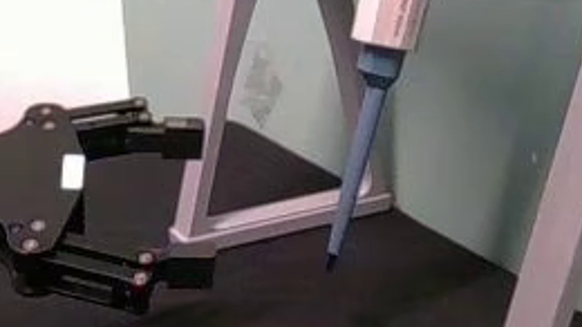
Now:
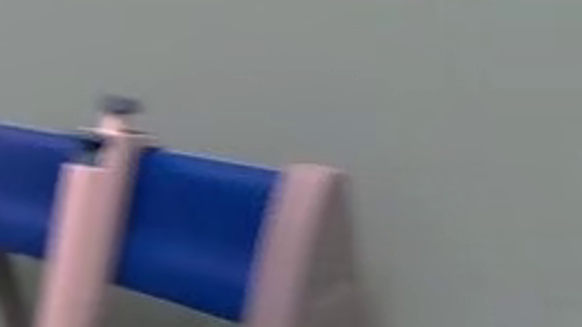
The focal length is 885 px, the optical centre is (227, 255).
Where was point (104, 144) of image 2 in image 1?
out of view
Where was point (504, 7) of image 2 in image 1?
out of view
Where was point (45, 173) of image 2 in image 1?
out of view
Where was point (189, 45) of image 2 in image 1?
out of view
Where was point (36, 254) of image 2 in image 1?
out of view
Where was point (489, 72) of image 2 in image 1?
out of view
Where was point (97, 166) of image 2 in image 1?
out of view
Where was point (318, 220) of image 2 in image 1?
out of view
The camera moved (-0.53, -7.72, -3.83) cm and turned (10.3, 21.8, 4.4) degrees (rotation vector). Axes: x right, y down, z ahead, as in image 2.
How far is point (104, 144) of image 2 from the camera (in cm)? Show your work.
In image 1: out of view, so can't triangulate
Depth by eye: about 41.4 cm
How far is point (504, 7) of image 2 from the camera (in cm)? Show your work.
In image 1: out of view, so can't triangulate
Depth by eye: about 39.4 cm
